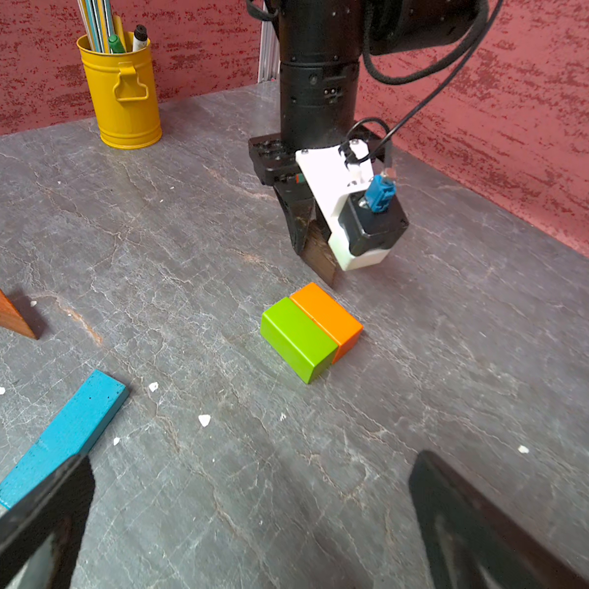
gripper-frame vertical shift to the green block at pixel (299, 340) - Down 64 millimetres.
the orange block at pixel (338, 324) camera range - 275 millimetres.
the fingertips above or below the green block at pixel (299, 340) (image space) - Below.
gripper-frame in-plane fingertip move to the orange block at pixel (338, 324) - Right 74 millimetres, down 60 millimetres.
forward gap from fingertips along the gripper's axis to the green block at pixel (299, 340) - 157 millimetres.
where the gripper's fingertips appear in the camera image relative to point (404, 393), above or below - Below.
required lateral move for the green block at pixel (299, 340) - Right.
